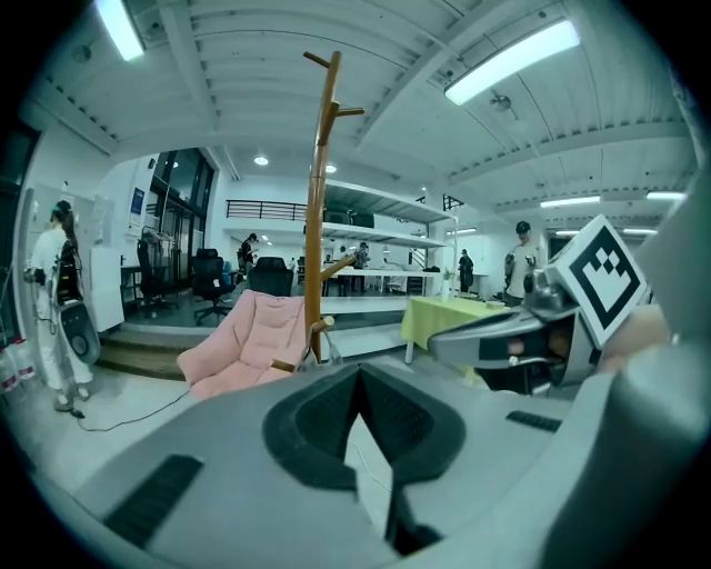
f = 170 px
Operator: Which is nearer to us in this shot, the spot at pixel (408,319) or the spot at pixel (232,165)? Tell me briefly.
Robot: The spot at pixel (408,319) is in front.
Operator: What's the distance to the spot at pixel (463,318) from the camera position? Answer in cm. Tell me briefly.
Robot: Looks like 108 centimeters.
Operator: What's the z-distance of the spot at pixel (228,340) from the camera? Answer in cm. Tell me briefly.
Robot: Estimated at 85 centimeters.
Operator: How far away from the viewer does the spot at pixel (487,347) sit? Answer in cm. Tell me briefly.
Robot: That's 10 centimeters.
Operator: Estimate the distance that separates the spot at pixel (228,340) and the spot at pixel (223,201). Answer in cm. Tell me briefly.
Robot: I'd say 685 centimeters.
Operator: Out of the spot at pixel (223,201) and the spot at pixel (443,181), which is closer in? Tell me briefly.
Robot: That's the spot at pixel (443,181).
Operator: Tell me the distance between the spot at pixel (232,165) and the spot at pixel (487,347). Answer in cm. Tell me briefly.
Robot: Roughly 731 centimeters.
